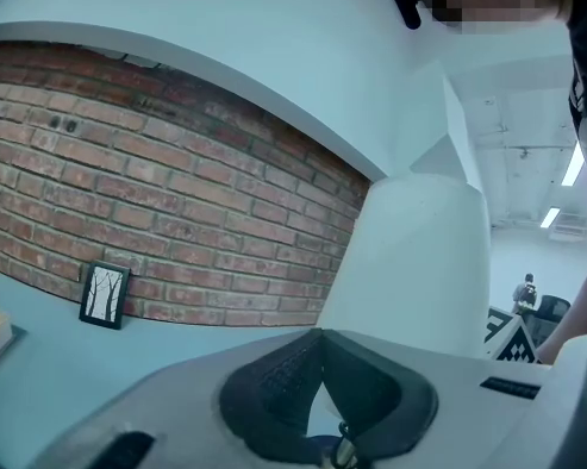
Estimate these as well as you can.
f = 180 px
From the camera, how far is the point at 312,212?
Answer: 66.2 cm.
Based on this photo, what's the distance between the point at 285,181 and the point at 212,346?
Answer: 57.2 cm.
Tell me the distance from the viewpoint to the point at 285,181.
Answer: 60.1 cm.
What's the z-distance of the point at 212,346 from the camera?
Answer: 47.2 cm.
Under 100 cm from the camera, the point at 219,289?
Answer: Yep.
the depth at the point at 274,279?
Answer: 61.0 cm.
